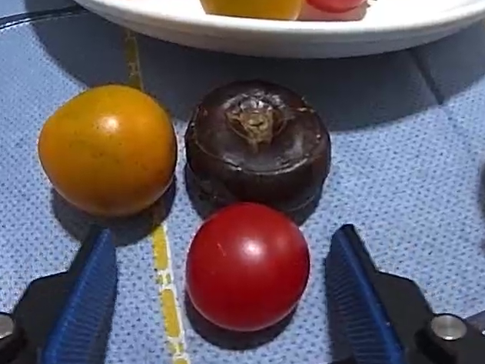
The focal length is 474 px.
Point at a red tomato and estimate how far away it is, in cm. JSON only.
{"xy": [246, 267], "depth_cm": 10.3}
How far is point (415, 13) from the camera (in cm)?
17.9
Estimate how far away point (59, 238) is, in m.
0.136
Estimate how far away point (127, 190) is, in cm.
12.1
